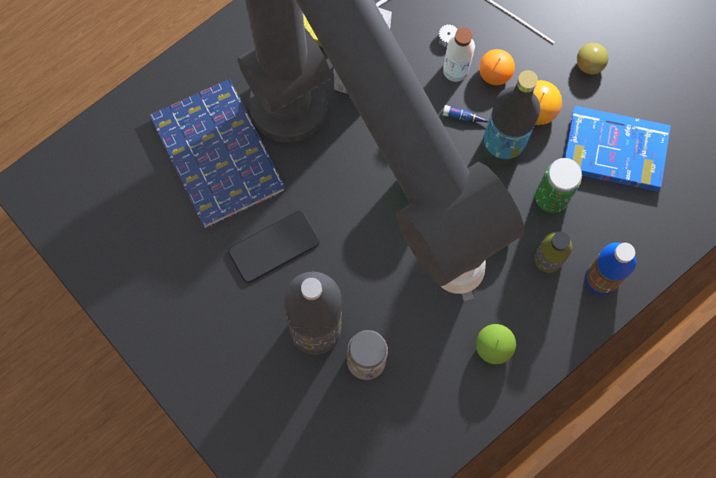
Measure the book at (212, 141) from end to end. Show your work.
True size ≈ 23.5 cm
Edges: (190, 96), (245, 209)
Size in the image = √((245 − 190)² + (209 − 96)²) = 126 px
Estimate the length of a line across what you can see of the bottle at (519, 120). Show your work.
True size ≈ 7.2 cm
Edges: (492, 111), (534, 125)
Size in the image = √((534 − 492)² + (125 − 111)²) = 44 px
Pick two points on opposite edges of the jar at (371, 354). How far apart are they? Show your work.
True size ≈ 6.2 cm
Edges: (348, 353), (386, 356)
Size in the image = √((386 − 348)² + (356 − 353)²) = 38 px
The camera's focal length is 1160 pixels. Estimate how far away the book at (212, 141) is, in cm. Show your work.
Depth = focal length × true size / size in the image = 1160 × 23.5 / 126 = 216.3 cm
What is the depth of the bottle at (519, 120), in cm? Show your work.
Depth = focal length × true size / size in the image = 1160 × 7.2 / 44 = 189.8 cm
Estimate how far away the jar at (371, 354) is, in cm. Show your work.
Depth = focal length × true size / size in the image = 1160 × 6.2 / 38 = 189.3 cm
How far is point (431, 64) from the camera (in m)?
2.14
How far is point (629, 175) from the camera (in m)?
2.06
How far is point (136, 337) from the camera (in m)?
2.00
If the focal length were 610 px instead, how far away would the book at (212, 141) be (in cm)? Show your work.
Depth = focal length × true size / size in the image = 610 × 23.5 / 126 = 113.8 cm
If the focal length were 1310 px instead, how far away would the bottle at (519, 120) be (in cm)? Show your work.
Depth = focal length × true size / size in the image = 1310 × 7.2 / 44 = 214.4 cm
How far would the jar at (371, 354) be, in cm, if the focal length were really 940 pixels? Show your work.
Depth = focal length × true size / size in the image = 940 × 6.2 / 38 = 153.4 cm
